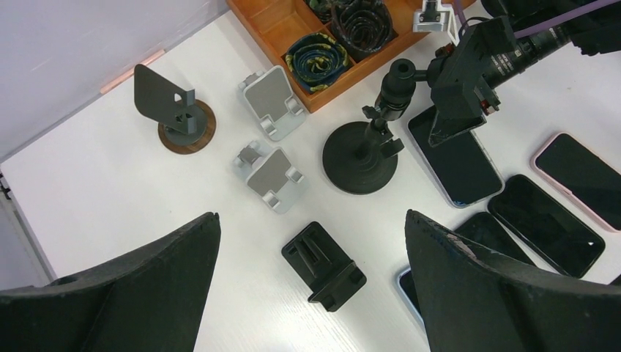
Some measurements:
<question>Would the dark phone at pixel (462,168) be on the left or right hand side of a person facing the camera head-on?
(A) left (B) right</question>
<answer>(A) left</answer>
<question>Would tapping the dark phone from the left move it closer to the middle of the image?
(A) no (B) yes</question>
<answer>(A) no</answer>
